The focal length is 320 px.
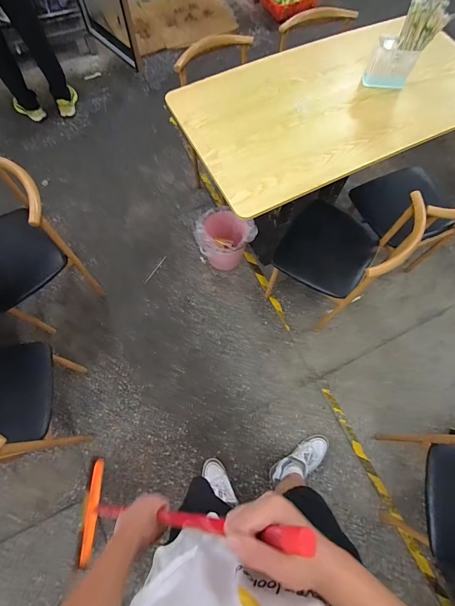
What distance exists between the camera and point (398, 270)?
1490 millimetres

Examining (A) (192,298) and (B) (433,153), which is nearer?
(A) (192,298)

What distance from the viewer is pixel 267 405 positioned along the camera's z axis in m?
1.401

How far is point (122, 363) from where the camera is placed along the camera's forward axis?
1.440m

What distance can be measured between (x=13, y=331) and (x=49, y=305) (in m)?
0.222

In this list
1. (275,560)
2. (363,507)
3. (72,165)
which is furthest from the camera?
(72,165)

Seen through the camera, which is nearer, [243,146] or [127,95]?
[243,146]

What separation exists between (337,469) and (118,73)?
254.4cm

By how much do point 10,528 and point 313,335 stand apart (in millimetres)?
1449

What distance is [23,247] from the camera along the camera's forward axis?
4.236 feet

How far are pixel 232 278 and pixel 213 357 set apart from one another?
40.2 centimetres

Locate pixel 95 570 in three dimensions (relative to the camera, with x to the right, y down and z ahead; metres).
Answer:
(-0.191, 0.386, 0.455)

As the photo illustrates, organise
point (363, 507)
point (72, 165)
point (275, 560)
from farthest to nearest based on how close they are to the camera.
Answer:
point (72, 165) > point (363, 507) > point (275, 560)

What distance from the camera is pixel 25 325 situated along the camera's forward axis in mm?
1345

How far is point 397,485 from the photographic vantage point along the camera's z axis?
50.77 inches

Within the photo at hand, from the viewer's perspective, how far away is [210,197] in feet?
5.755

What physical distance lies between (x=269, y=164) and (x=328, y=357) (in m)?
0.896

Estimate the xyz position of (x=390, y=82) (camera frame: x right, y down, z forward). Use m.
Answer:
(0.576, -0.778, 1.112)

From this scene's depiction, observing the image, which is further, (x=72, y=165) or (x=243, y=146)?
(x=72, y=165)

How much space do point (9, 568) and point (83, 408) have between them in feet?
1.924

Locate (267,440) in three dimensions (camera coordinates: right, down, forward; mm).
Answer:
(170, 588, 1344)

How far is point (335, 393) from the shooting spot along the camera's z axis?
1452 millimetres

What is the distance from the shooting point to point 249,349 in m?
1.487
